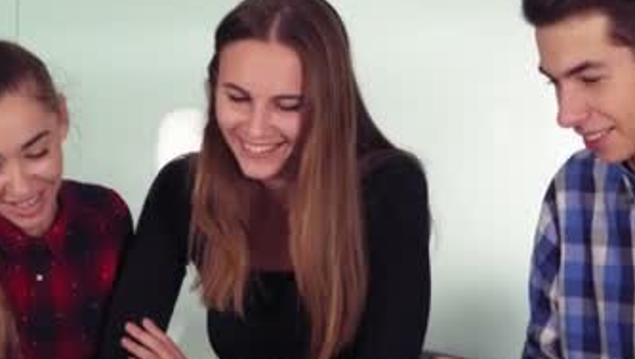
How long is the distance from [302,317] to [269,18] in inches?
16.4

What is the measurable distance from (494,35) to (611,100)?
172 centimetres

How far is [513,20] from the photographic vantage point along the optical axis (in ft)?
11.6

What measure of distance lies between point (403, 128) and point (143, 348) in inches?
66.1

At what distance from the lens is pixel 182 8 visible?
3.72m

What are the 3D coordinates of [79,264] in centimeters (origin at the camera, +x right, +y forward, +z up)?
(-33, 207, -12)

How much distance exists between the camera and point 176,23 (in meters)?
3.72

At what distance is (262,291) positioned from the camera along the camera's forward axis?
2.09m

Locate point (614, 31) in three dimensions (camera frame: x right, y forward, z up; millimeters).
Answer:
(365, 1837, 181)

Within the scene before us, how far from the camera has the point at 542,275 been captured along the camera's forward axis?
205cm

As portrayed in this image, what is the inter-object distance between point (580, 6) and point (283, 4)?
0.44m

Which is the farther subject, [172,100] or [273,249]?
[172,100]

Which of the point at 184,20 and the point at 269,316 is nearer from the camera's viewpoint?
the point at 269,316

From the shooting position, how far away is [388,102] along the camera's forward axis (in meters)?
3.58

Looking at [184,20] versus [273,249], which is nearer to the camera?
[273,249]

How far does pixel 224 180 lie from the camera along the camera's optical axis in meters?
2.12

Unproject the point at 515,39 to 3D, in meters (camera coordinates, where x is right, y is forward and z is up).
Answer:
(0.47, 3.54, 0.33)

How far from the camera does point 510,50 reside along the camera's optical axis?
3540mm

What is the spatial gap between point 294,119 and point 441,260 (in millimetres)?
1572

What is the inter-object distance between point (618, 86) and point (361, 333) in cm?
48

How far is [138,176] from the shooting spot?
3.72 meters
